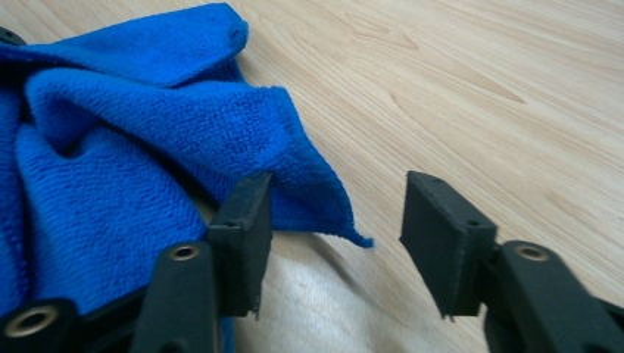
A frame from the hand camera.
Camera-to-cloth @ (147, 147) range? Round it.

~14 centimetres

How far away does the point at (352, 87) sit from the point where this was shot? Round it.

~19 centimetres

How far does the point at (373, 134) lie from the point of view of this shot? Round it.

~17 centimetres

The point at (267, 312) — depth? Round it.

~12 centimetres

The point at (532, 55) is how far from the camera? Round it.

~21 centimetres

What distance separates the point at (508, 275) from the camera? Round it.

~6 centimetres

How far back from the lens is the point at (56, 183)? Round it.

~13 centimetres

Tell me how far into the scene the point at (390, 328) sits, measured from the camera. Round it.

~11 centimetres

